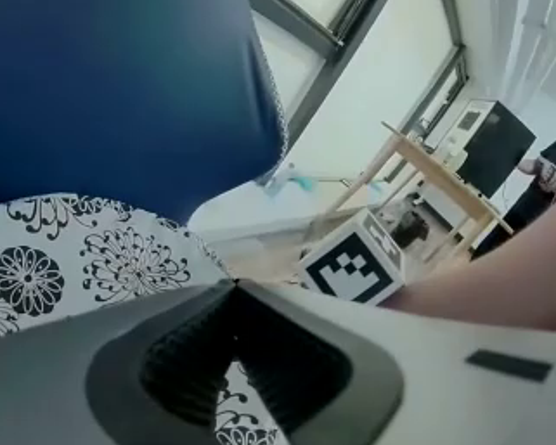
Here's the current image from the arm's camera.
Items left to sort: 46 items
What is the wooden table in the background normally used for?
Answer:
Holding things up
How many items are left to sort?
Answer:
There are 46 items left to sort.
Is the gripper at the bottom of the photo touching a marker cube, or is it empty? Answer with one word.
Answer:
Empty
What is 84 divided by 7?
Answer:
Twelve
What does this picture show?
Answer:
A tilted close-up view from a gripper shows a dark blue object over a white surface with black floral patterns, with a black-and-white marker cube, a wooden table and a person in the background.
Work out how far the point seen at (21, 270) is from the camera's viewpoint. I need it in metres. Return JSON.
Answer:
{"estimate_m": 0.20}
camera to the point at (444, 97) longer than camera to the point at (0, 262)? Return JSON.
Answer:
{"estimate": true}
